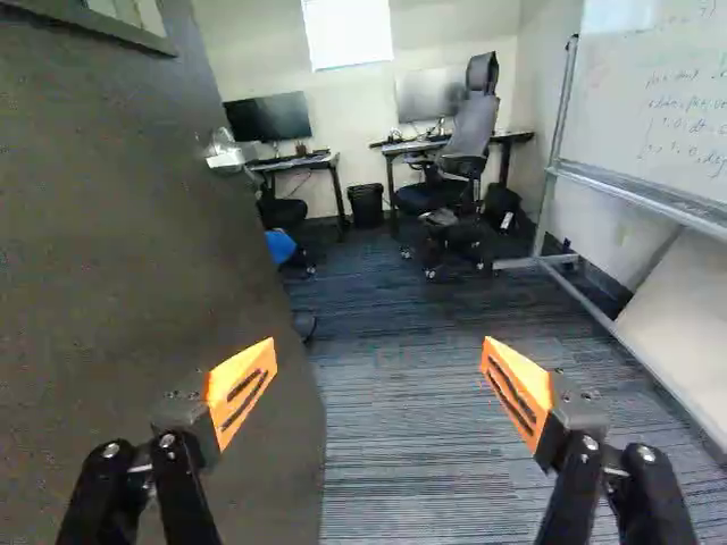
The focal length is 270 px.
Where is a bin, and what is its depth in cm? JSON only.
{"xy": [366, 203], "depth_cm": 276.6}
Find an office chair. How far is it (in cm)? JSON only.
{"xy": [459, 143], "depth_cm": 174.6}
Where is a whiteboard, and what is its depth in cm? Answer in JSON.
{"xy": [659, 102], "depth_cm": 84.8}
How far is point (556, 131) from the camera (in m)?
1.39
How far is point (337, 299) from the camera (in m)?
1.81
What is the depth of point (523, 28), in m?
2.13
